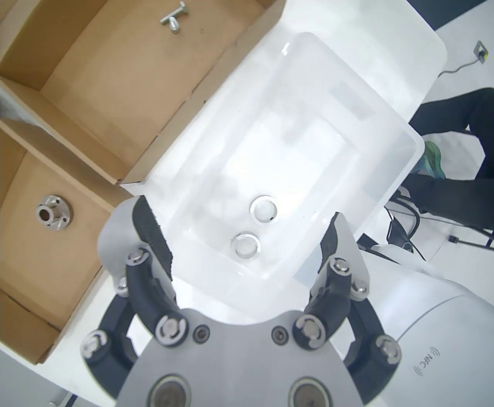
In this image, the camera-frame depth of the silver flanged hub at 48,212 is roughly 0.264 metres.
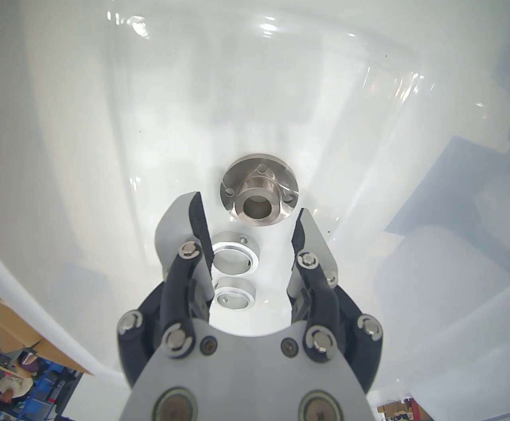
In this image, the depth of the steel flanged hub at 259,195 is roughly 0.119 metres.
